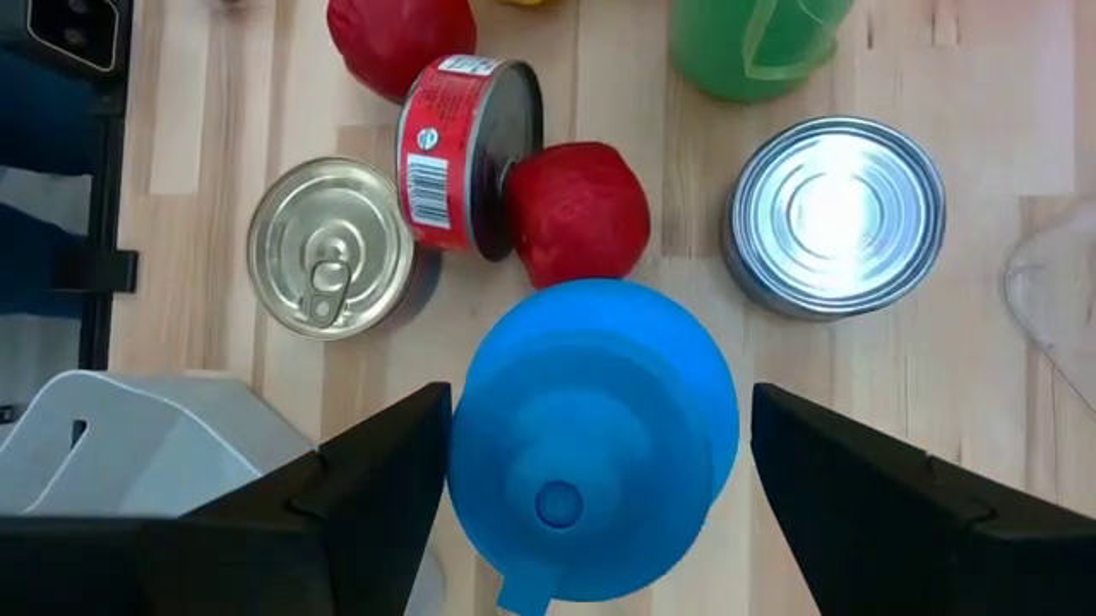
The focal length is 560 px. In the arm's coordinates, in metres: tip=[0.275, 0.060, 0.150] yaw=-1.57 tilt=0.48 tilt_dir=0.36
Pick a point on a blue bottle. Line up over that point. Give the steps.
Blue bottle: at (589, 435)
Spot straight below the gripper: (601, 403)
Offset right in the picture ≈ 0.000 m
Offset up in the picture ≈ -0.004 m
Picture right, in the arm's axes = (cos(yaw), sin(yaw)) = (cos(-1.57), sin(-1.57)) = (0.001, -1.000)
Picture up, in the arm's axes = (-sin(yaw), cos(yaw)) = (1.000, 0.001)
Move = offset right * picture right + offset up * picture up = 0.000 * (0.001, -1.000) + (-0.004) * (1.000, 0.001) = (-0.004, 0.000) m
Target = tip + move = (0.275, 0.060) + (-0.004, 0.000) = (0.271, 0.060) m
Length of the move = sqrt((-0.004)^2 + 0.000^2) = 0.004 m
Lined up to begin with (within 0.02 m)? 0.004 < 0.02, so yes
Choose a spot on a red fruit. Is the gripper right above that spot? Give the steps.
Red fruit: at (579, 209)
Spot straight below the gripper: (601, 403)
Offset right in the picture ≈ -0.016 m
Offset up in the picture ≈ 0.065 m
Picture right, in the arm's axes = (cos(yaw), sin(yaw)) = (cos(-1.57), sin(-1.57)) = (0.001, -1.000)
Picture up, in the arm's axes = (-sin(yaw), cos(yaw)) = (1.000, 0.001)
Move = offset right * picture right + offset up * picture up = -0.016 * (0.001, -1.000) + 0.065 * (1.000, 0.001) = (0.065, 0.016) m
Target = tip + move = (0.275, 0.060) + (0.065, 0.016) = (0.340, 0.076) m
Length of the move = sqrt(0.065^2 + 0.016^2) = 0.067 m
Lined up (within 0.02 m)? 0.067 >= 0.02, so no
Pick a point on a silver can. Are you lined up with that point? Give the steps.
Silver can: at (838, 216)
Spot straight below the gripper: (601, 403)
Offset right in the picture ≈ 0.086 m
Offset up in the picture ≈ 0.067 m
Picture right, in the arm's axes = (cos(yaw), sin(yaw)) = (cos(-1.57), sin(-1.57)) = (0.001, -1.000)
Picture up, in the arm's axes = (-sin(yaw), cos(yaw)) = (1.000, 0.001)
Move = offset right * picture right + offset up * picture up = 0.086 * (0.001, -1.000) + 0.067 * (1.000, 0.001) = (0.067, -0.086) m
Target = tip + move = (0.275, 0.060) + (0.067, -0.086) = (0.342, -0.026) m
Length of the move = sqrt(0.067^2 + (-0.086)^2) = 0.109 m
Lined up (within 0.02 m)? 0.109 >= 0.02, so no
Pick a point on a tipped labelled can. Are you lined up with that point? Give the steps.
Tipped labelled can: at (458, 153)
Spot straight below the gripper: (601, 403)
Offset right in the picture ≈ -0.059 m
Offset up in the picture ≈ 0.083 m
Picture right, in the arm's axes = (cos(yaw), sin(yaw)) = (cos(-1.57), sin(-1.57)) = (0.001, -1.000)
Picture up, in the arm's axes = (-sin(yaw), cos(yaw)) = (1.000, 0.001)
Move = offset right * picture right + offset up * picture up = -0.059 * (0.001, -1.000) + 0.083 * (1.000, 0.001) = (0.083, 0.059) m
Target = tip + move = (0.275, 0.060) + (0.083, 0.059) = (0.358, 0.119) m
Length of the move = sqrt(0.083^2 + 0.059^2) = 0.102 m
Lined up (within 0.02 m)? 0.102 >= 0.02, so no
